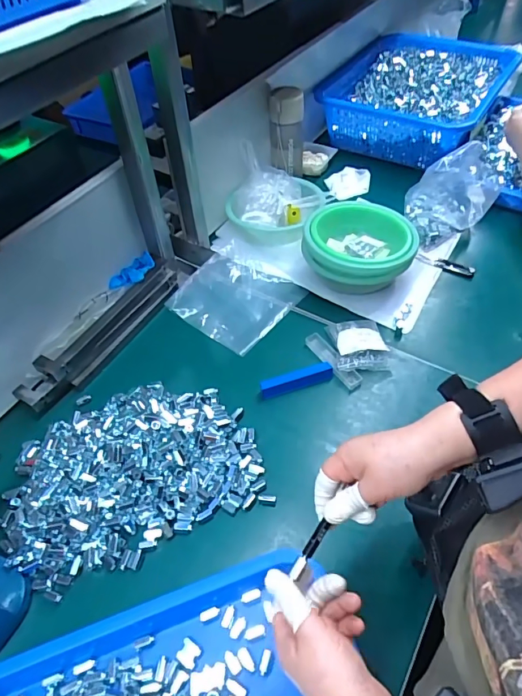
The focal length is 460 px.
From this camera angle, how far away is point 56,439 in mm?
618

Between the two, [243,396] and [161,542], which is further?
[243,396]

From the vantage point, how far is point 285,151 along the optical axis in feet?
3.052

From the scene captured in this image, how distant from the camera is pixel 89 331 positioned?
0.708 metres

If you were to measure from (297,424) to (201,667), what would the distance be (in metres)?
0.304

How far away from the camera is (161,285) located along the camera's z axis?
77.2 cm

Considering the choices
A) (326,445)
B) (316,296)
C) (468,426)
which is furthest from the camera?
(316,296)

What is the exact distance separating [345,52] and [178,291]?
800mm

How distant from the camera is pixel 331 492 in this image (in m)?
0.406

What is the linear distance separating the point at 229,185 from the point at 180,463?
0.537m

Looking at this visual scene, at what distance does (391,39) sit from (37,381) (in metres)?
1.201

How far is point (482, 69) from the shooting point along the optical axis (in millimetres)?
1117

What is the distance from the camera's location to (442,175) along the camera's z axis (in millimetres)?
865

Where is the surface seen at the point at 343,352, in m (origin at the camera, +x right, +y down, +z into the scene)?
(0.124, 0.006, 0.687)

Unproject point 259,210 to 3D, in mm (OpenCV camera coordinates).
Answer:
(-3, -259, 856)

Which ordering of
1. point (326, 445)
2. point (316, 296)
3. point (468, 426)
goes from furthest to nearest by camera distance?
1. point (316, 296)
2. point (326, 445)
3. point (468, 426)

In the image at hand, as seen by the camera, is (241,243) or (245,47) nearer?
(241,243)

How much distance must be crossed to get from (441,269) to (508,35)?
1.435m

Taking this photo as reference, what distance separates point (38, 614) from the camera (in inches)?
19.82

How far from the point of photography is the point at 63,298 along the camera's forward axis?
681 millimetres

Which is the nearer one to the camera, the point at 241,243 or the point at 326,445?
the point at 326,445

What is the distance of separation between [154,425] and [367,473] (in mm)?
333

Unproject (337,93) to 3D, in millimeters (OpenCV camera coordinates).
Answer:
(180, -598, 1067)
